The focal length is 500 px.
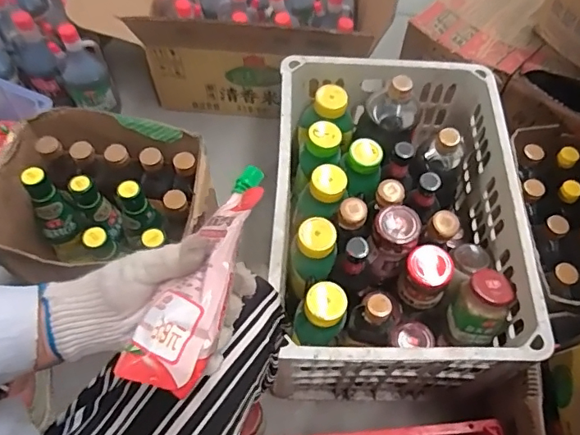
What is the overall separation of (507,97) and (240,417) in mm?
730

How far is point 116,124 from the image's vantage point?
2.516 ft

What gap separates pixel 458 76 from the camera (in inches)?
32.50

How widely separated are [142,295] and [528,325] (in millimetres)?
494

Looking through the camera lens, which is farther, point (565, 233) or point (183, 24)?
point (183, 24)

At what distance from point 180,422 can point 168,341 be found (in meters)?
0.103

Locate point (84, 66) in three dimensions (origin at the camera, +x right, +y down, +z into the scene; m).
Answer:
(-0.398, -0.294, 0.999)

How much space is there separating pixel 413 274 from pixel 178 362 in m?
0.447

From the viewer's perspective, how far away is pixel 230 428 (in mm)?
427

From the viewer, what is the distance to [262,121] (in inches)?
44.13

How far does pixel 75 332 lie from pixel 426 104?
2.290 feet

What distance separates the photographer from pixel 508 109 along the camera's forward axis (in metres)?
0.890

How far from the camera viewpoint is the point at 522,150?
789mm

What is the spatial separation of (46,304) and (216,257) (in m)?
0.136

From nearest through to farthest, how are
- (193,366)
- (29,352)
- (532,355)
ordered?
(193,366), (29,352), (532,355)

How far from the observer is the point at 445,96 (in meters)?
0.872

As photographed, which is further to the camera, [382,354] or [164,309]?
[382,354]

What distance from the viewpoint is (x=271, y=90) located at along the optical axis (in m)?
1.043

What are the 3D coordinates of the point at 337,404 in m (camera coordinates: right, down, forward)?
(0.079, 0.307, 0.825)

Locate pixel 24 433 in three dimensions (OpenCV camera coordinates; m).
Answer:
(-0.217, 0.177, 0.425)

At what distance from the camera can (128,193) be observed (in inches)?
28.18

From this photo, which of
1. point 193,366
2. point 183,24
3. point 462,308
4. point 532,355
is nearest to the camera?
point 193,366

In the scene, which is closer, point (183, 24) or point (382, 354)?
point (382, 354)
